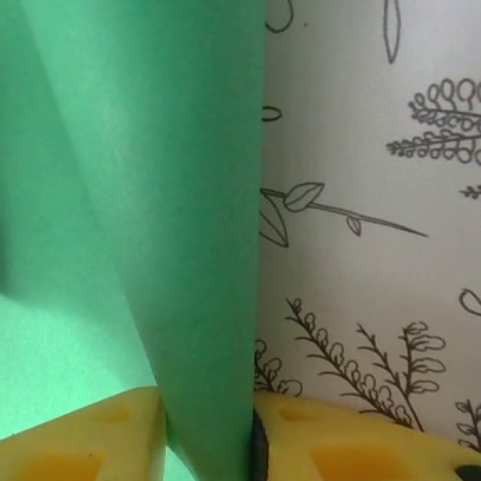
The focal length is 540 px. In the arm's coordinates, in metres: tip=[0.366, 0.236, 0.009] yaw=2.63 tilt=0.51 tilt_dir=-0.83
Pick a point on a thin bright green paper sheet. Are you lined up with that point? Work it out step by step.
Thin bright green paper sheet: pixel (80, 8)
Where the gripper would land: (209, 408)
Offset right in the image ≈ -0.014 m
Offset up in the image ≈ 0.066 m
Image right, in the arm's axes = (cos(yaw), sin(yaw)) = (cos(2.63), sin(2.63)) = (-0.872, 0.490)
Image up, in the arm's axes = (-sin(yaw), cos(yaw)) = (-0.490, -0.872)
Move = offset right * image right + offset up * image up = -0.014 * (-0.872, 0.490) + 0.066 * (-0.490, -0.872) = (-0.020, -0.064) m
Target = tip + move = (0.366, 0.236) + (-0.020, -0.064) = (0.346, 0.172) m
Distance to move = sqrt((-0.020)^2 + (-0.064)^2) = 0.067 m
Lined up (within 0.02 m)? 0.067 >= 0.02, so no
